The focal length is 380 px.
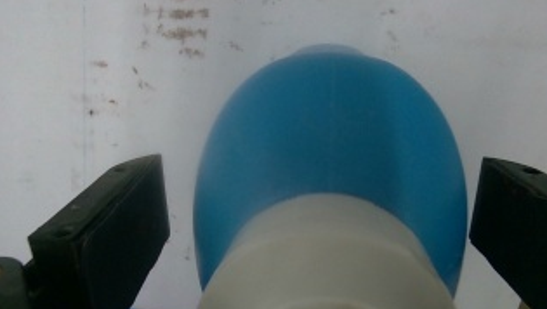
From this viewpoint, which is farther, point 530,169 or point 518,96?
point 518,96

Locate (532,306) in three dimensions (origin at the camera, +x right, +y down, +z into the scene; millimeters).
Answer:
(54, 32, 77)

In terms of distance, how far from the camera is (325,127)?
0.204 ft

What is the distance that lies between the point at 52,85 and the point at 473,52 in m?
0.260

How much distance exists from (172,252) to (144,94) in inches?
4.34

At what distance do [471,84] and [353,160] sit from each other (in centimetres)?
18.5

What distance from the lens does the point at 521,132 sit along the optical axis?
0.702ft

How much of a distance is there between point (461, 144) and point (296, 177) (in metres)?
0.197

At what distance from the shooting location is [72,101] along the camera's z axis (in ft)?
0.816

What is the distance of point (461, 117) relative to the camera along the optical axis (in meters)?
0.218

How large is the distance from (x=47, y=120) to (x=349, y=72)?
24.9cm

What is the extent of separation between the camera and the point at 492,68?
20.6 cm

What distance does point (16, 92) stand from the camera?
0.823 ft

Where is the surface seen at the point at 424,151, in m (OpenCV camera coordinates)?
(0.026, 0.000, 0.063)

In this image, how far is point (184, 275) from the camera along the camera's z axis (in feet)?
0.872

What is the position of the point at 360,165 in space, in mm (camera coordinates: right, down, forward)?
(14, 2, 60)

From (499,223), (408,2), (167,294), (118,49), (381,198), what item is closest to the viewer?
(381,198)

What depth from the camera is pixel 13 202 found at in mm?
268

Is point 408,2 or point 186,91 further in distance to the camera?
point 186,91

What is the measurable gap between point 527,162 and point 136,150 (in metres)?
0.244

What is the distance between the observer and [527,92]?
20.8 cm

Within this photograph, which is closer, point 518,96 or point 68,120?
point 518,96

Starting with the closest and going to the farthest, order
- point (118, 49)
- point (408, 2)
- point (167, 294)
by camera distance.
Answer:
point (408, 2) < point (118, 49) < point (167, 294)
